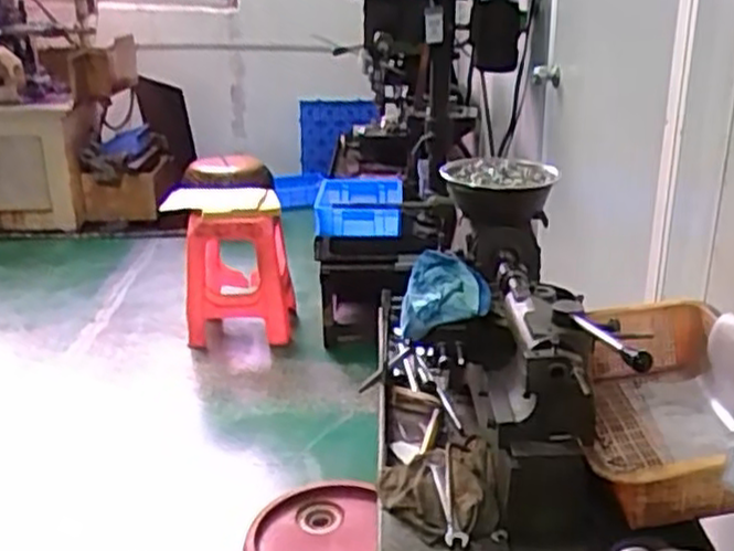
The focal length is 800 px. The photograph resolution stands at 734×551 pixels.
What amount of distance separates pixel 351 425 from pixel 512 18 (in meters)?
1.436

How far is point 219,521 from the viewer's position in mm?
2557

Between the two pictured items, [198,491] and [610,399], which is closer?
[610,399]

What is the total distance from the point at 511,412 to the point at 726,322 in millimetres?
416

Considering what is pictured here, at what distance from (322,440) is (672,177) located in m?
1.298

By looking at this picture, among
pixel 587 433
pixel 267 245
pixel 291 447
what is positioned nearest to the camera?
pixel 587 433

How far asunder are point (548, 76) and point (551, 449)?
5.814ft

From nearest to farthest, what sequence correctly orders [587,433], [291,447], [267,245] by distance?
[587,433], [291,447], [267,245]

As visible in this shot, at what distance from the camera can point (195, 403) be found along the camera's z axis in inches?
111.09

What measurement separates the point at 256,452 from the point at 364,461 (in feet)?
1.286

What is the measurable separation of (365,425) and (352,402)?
0.166 metres

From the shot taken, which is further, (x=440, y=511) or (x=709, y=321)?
(x=709, y=321)

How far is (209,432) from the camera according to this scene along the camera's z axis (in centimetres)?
275.4

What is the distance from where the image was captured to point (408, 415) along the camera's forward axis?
3.983 ft

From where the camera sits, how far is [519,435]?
0.904 m

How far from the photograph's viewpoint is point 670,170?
201.6 cm

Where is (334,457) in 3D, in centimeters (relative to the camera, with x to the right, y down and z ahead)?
(-9.7, 55.8, 245.1)

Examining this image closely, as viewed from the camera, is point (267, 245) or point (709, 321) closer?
point (709, 321)

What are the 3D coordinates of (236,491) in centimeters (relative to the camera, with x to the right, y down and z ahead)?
(-41.2, 68.9, 257.4)

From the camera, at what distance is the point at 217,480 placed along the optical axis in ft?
8.668

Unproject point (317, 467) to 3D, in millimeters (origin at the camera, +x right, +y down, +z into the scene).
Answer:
(-151, 590, 2460)

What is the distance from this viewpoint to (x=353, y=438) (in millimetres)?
2446

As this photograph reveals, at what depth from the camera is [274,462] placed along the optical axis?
252.1cm
